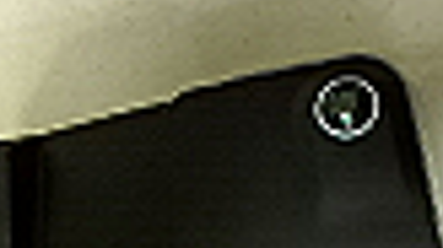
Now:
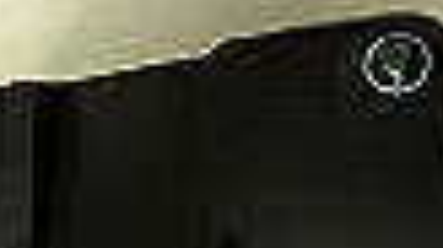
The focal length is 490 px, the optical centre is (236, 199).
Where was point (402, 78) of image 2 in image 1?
[352, 121]
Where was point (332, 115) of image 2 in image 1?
[289, 161]
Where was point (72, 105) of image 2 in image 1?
[46, 158]
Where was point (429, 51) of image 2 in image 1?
[375, 93]
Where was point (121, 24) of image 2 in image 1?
[96, 61]
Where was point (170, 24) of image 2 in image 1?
[142, 58]
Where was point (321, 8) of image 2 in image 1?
[288, 31]
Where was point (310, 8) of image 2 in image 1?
[278, 32]
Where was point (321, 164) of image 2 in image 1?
[282, 210]
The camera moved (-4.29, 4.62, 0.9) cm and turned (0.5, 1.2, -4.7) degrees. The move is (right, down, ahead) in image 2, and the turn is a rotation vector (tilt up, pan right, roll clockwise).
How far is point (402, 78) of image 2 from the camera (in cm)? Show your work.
Match in image 1: (352, 121)
Lens distortion: small
Without the rotation = (352, 121) rotated by (-0.5, -1.2, 4.7) degrees = (347, 135)
Parallax in y = 135 - 78 = 57 px
Pixels from centre = 135 - 199 = -64 px
Depth = (focal length * move down - pixels from centre * move ahead) / parallax = (490 * 4.62 - (-64) * 0.9) / 57 = (2263.8 - (-57.6)) / 57 = 2321.4 / 57 = 40.7 cm
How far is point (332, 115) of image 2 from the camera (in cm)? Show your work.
Match in image 1: (289, 161)
Lens distortion: small
Without the rotation = (289, 161) rotated by (-0.5, -1.2, 4.7) degrees = (281, 169)
Parallax in y = 169 - 115 = 54 px
Pixels from centre = 169 - 199 = -30 px
Depth = (focal length * move down - pixels from centre * move ahead) / parallax = (490 * 4.62 - (-30) * 0.9) / 54 = (2263.8 - (-27)) / 54 = 2290.8 / 54 = 42.4 cm
